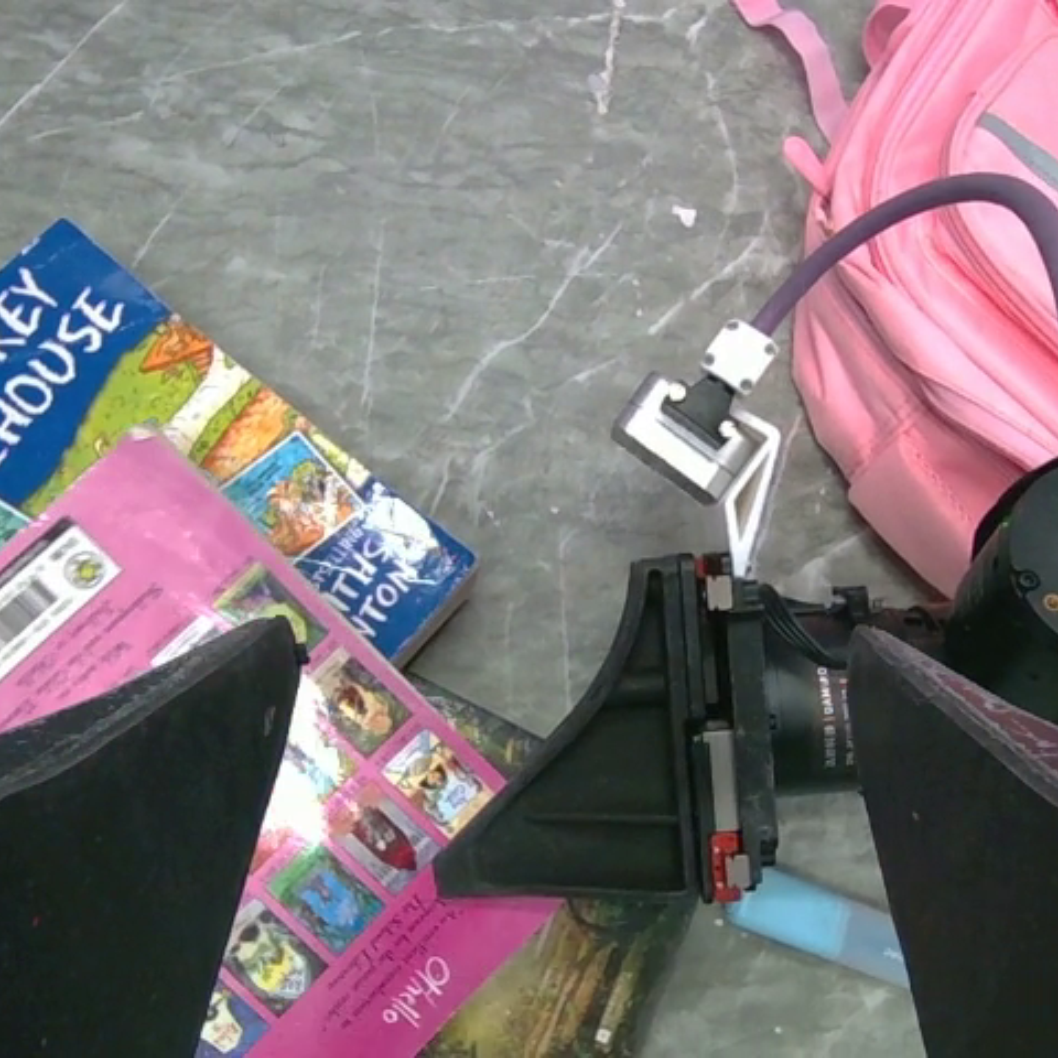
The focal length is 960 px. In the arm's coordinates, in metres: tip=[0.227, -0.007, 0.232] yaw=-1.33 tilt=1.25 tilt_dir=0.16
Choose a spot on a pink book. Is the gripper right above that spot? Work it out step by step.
Pink book: at (173, 552)
Where the gripper would land: (436, 780)
Offset right in the image ≈ -0.091 m
Offset up in the image ≈ 0.060 m
Image right, in the arm's axes = (cos(yaw), sin(yaw)) = (cos(-1.33), sin(-1.33)) = (0.238, -0.971)
Image up, in the arm's axes = (-sin(yaw), cos(yaw)) = (0.971, 0.238)
Move = offset right * image right + offset up * image up = -0.091 * (0.238, -0.971) + 0.060 * (0.971, 0.238) = (0.037, 0.103) m
Target = tip + move = (0.227, -0.007) + (0.037, 0.103) = (0.264, 0.096) m
Length of the move = sqrt(0.037^2 + 0.103^2) = 0.109 m
Lined up (within 0.02 m)? 0.109 >= 0.02, so no
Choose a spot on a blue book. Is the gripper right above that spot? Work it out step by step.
Blue book: at (7, 417)
Where the gripper would land: (436, 780)
Offset right in the image ≈ -0.157 m
Offset up in the image ≈ 0.110 m
Image right, in the arm's axes = (cos(yaw), sin(yaw)) = (cos(-1.33), sin(-1.33)) = (0.238, -0.971)
Image up, in the arm's axes = (-sin(yaw), cos(yaw)) = (0.971, 0.238)
Move = offset right * image right + offset up * image up = -0.157 * (0.238, -0.971) + 0.110 * (0.971, 0.238) = (0.069, 0.179) m
Target = tip + move = (0.227, -0.007) + (0.069, 0.179) = (0.296, 0.172) m
Length of the move = sqrt(0.069^2 + 0.179^2) = 0.192 m
Lined up (within 0.02 m)? 0.192 >= 0.02, so no
